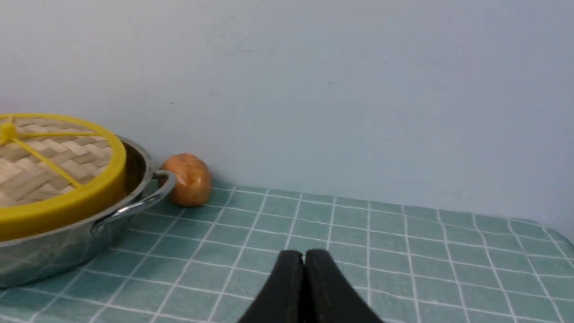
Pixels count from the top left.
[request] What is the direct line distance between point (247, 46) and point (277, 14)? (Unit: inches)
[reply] About 2.1 inches apart.
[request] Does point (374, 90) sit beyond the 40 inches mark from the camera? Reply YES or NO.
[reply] NO.
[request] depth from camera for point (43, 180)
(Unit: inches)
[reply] 15.9 inches or so.
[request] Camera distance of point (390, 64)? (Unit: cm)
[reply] The camera is 49.5 centimetres from point (390, 64).
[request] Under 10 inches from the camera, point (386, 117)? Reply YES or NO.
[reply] NO.
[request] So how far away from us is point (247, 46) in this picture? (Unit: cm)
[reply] Maybe 52.0 centimetres.
